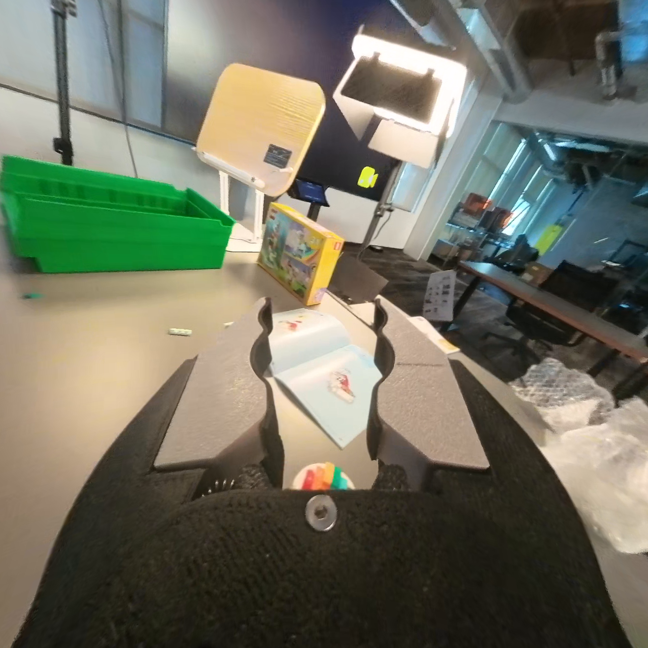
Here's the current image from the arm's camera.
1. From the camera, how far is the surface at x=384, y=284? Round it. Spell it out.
Twenty-seven inches
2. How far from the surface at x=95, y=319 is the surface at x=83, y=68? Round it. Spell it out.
One hundred thirteen inches
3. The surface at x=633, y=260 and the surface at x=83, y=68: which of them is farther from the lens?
The surface at x=633, y=260
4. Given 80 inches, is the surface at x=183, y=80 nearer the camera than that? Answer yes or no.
Yes
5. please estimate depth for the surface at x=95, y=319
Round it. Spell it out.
Fourteen inches
